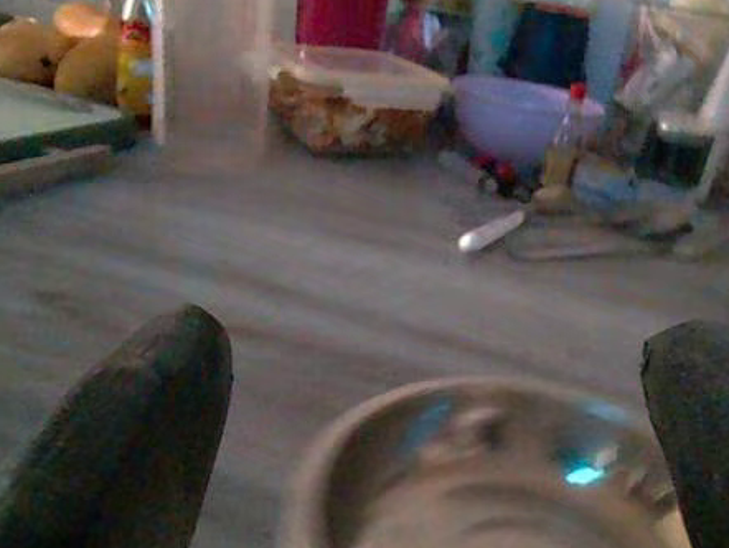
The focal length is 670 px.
is the camera less than 30cm away from the spot at (437, 527)
(yes/no)
yes
Compute the depth of the spot at (355, 350) in camera coordinates.
29.2cm
Determine whether the spot at (188, 413) or the spot at (429, 466) is closer to the camera.
the spot at (188, 413)
Camera distance of the spot at (688, 385)?
8.4cm
